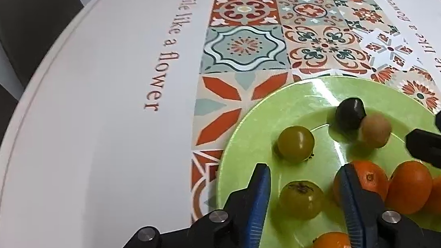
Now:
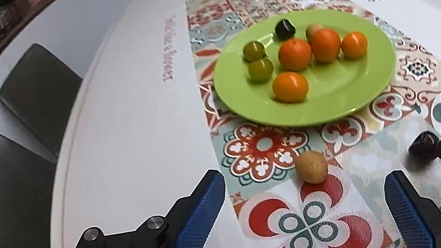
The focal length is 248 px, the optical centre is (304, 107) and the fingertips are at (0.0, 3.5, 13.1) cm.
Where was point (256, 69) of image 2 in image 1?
[291, 195]
